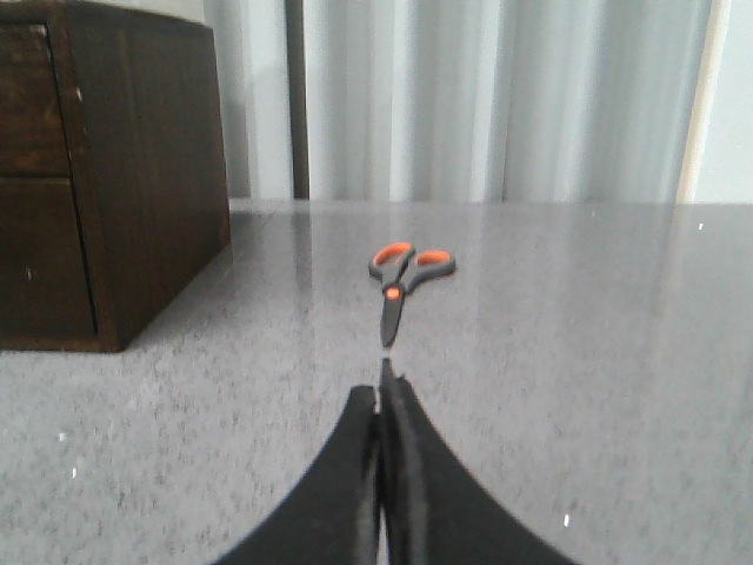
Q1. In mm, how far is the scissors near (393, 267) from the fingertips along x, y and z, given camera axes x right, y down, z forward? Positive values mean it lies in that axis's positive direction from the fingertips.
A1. 15, -33, 400

